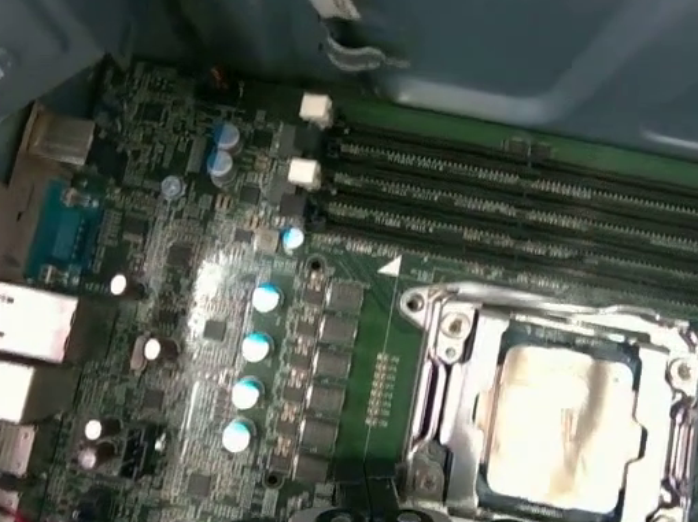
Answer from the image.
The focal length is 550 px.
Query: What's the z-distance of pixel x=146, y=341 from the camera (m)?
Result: 0.156 m
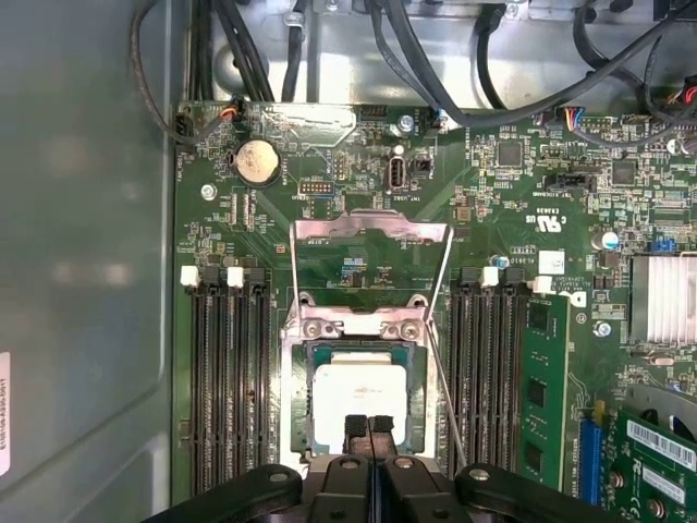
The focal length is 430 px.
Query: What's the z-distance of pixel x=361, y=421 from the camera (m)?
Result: 0.150 m
